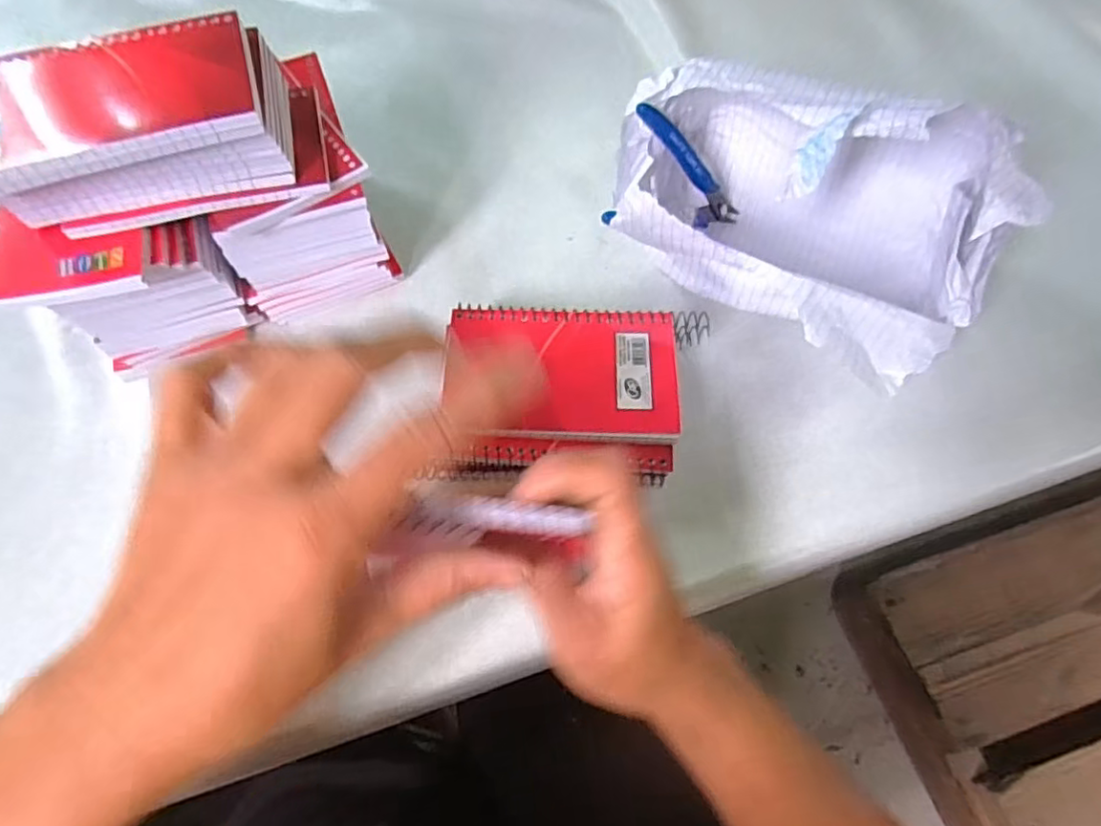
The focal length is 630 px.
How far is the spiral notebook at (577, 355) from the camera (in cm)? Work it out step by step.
Endpoints: (447, 333), (675, 338)
Physical span: about 13.1 cm
Apparent span = sqrt((675 - 447)^2 + (338 - 333)^2) = 228 px
Depth = focal length * physical span / apparent span = 630 * 13.1 / 228 = 36.2 cm
